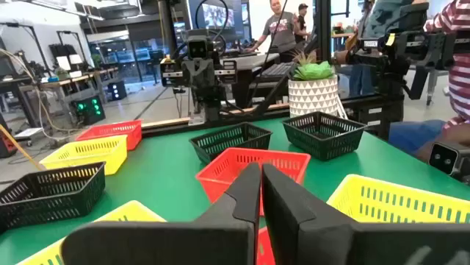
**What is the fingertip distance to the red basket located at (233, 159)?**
Something like 0.332m.

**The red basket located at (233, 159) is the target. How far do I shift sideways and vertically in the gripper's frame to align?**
It's 0.017m to the left and 0.137m down in the gripper's frame.

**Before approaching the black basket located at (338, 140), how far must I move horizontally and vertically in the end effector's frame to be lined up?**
It's 0.184m to the right and 0.109m down.

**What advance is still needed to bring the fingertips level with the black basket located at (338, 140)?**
Around 0.329m to go.

